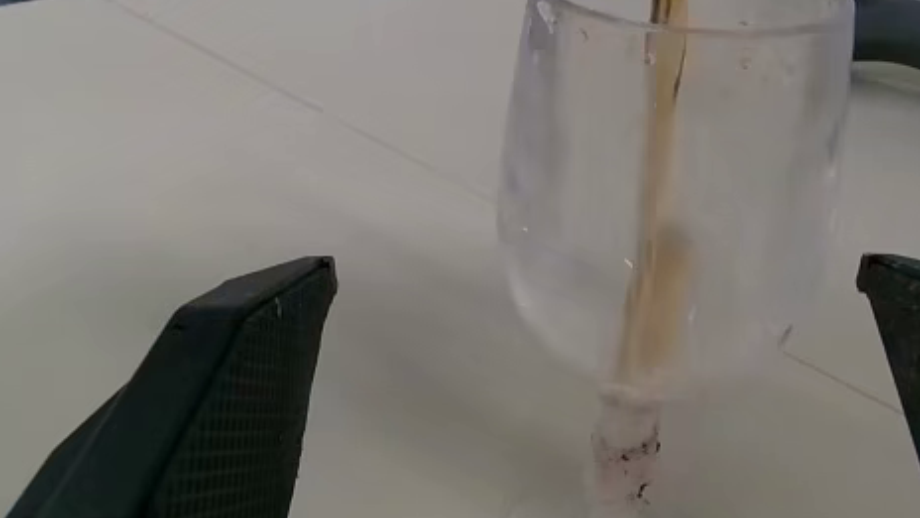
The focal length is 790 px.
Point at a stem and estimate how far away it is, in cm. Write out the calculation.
Location: (623, 441)
Opposite edges: (590, 483), (646, 491)
Span in pixels = sqrt((646 - 590)^2 + (491 - 483)^2) = 57 px
Real span ≈ 1.5 cm
Depth = focal length * real span / span in pixels = 790 * 1.5 / 57 = 20.8 cm
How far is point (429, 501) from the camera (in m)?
0.246
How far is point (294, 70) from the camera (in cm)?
53.5
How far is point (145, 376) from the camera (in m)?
0.068
